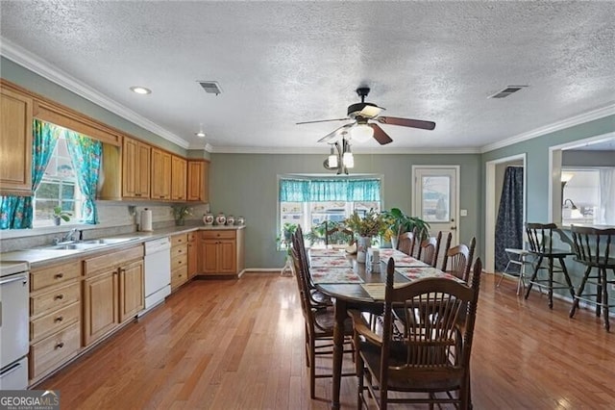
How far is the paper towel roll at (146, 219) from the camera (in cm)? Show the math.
Endpoints: (146, 207), (146, 231)
Physical size ~ 33.9 cm
Size in pixels = 231 - 207 = 24 px
Focal length ~ 350 px
Depth = focal length * physical size / size in pixels = 350 * 33.9 / 24 = 494.4 cm
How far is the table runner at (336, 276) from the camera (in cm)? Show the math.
Endpoints: (311, 276), (358, 275)
Physical size ~ 34.4 cm
Size in pixels = sqrt((358 - 311)**2 + (276 - 275)**2) = 47 px
Depth = focal length * physical size / size in pixels = 350 * 34.4 / 47 = 256.2 cm
